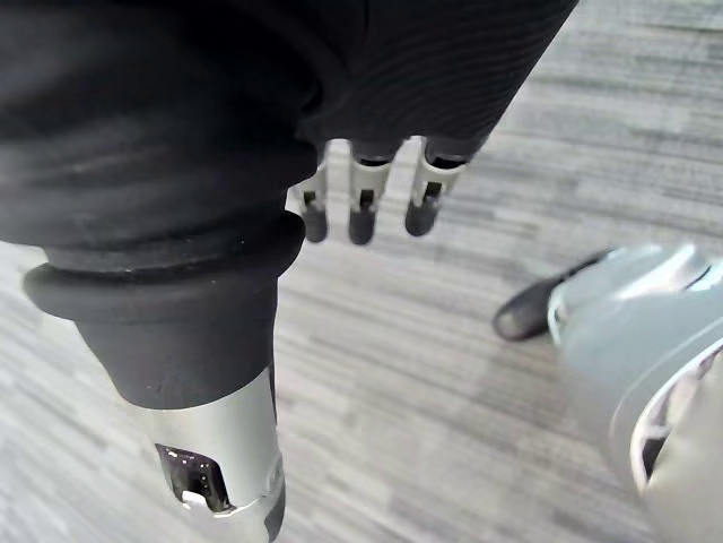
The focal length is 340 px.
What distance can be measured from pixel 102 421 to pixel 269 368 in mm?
1095

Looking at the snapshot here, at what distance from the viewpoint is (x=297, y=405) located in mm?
687

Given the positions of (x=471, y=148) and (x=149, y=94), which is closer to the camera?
(x=149, y=94)

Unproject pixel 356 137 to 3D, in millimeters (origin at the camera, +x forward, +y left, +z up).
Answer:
(85, -1, 37)

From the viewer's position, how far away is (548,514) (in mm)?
527

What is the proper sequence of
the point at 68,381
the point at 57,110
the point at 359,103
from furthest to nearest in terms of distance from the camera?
1. the point at 68,381
2. the point at 359,103
3. the point at 57,110

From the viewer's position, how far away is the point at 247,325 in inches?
2.42

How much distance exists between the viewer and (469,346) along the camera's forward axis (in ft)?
1.892

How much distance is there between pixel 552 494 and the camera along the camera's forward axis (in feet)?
1.728

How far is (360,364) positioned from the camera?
2.106 feet

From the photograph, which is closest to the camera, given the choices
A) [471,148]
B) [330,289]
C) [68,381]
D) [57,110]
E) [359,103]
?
[57,110]

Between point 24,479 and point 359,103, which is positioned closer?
point 359,103

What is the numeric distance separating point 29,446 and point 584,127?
5.183ft

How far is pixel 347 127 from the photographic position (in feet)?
0.251

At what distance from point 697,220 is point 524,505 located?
497 mm

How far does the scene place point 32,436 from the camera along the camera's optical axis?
3.279ft

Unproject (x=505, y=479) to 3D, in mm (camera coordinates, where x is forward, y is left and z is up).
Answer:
(550, -249, -313)

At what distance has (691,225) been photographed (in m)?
0.481

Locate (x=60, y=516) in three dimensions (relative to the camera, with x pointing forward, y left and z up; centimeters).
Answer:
(94.5, 82.1, -65.3)

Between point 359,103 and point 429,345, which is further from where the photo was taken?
point 429,345

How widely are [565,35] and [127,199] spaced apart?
734mm

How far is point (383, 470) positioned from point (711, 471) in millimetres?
522
